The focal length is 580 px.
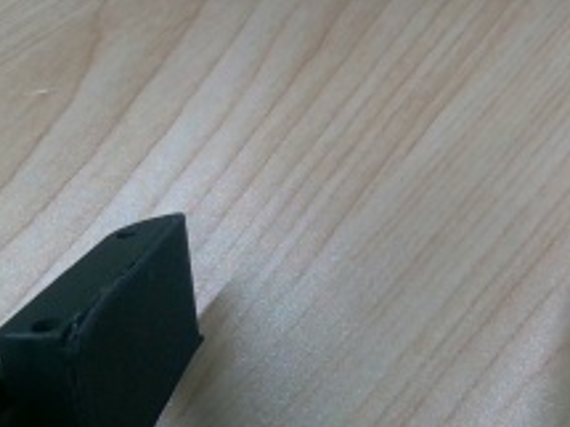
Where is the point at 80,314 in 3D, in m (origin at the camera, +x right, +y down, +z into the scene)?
(-0.022, 0.011, 0.066)

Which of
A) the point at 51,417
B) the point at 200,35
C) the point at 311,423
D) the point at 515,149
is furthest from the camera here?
the point at 200,35

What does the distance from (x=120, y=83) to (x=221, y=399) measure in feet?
0.247

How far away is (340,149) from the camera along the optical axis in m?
0.120

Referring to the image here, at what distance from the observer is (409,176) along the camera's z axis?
11.5cm

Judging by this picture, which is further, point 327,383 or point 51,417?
point 327,383

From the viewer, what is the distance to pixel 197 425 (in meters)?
0.097

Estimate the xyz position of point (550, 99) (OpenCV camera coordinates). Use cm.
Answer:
(5.8, -2.5, 12.0)

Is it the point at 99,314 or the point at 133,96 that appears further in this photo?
the point at 133,96

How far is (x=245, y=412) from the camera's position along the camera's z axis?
0.317 feet

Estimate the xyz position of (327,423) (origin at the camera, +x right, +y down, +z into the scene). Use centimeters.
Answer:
(0.7, 3.5, 9.4)

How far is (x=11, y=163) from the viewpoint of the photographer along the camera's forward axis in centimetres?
12.8

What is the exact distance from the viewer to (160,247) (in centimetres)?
8.3

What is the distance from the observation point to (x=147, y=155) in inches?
4.91

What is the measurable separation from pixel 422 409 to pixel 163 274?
0.048 m

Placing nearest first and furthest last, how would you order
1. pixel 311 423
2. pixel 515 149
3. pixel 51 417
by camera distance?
pixel 51 417, pixel 311 423, pixel 515 149

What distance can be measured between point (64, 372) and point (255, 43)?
3.70 inches

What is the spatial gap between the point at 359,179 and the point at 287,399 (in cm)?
4.5

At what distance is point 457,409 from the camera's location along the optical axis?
92mm

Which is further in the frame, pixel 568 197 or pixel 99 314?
pixel 568 197

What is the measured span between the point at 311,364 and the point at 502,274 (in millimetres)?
39

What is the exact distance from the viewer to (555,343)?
9.5cm

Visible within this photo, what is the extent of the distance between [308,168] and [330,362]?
0.040 meters
